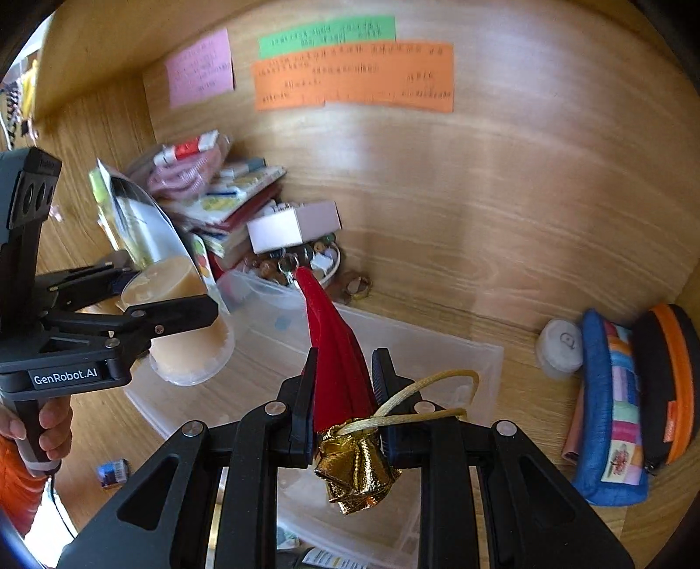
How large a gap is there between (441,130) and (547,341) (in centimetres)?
23.2

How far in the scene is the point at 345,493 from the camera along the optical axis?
0.215 ft

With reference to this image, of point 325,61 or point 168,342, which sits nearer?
point 168,342

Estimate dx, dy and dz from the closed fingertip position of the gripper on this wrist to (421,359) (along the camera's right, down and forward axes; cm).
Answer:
(6.0, 1.9, 7.8)

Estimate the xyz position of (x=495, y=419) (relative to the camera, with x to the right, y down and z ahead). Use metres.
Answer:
(0.137, 0.117, 0.199)

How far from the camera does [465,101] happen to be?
0.161 meters

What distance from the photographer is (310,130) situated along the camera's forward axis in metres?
0.240

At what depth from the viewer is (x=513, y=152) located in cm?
17.0

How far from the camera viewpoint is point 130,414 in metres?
0.208

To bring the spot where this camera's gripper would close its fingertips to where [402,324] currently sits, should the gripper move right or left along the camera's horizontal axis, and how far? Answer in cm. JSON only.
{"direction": "right", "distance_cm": 4.1}

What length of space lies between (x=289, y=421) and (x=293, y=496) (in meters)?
0.156

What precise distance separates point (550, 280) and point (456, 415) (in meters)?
0.233

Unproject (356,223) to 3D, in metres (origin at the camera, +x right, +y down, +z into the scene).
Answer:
(0.012, -0.075, 0.292)

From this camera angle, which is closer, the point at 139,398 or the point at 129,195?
the point at 139,398

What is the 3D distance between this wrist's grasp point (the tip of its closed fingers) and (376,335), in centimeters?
8.5

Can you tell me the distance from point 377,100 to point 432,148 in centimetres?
6.5

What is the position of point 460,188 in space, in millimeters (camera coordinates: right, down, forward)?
(103, -92, 215)

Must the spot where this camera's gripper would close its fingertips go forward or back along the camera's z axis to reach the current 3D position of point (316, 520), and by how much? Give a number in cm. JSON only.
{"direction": "forward", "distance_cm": 2.2}

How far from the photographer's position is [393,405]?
7.7 centimetres

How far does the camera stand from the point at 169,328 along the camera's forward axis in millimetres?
115

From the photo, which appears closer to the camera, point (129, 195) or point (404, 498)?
point (404, 498)

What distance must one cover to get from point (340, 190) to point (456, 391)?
23.0 cm

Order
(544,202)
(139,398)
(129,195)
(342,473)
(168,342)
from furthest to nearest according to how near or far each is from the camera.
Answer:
1. (129,195)
2. (544,202)
3. (139,398)
4. (168,342)
5. (342,473)

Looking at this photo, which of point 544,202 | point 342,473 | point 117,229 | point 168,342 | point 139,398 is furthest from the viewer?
point 117,229

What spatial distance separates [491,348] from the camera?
170mm

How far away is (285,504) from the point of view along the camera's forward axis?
160 mm

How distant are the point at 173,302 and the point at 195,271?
0.093ft
